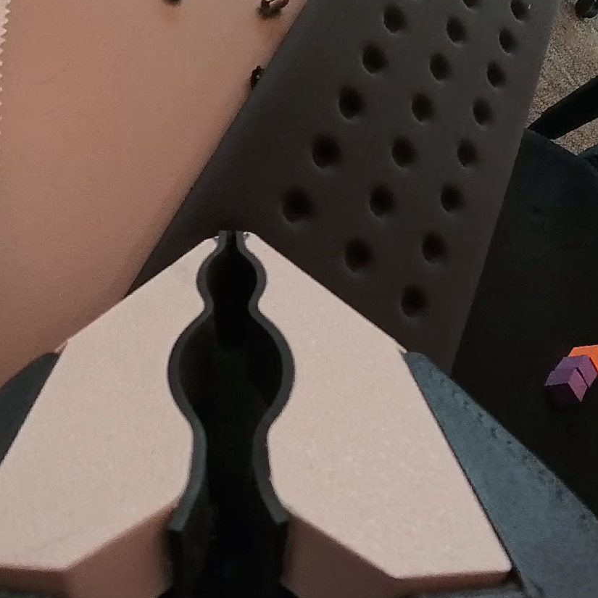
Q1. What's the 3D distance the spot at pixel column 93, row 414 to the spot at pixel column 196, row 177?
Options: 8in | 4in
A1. 4in

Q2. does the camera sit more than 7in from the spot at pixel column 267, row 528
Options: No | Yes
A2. No

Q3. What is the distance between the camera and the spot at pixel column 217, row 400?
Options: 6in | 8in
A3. 6in

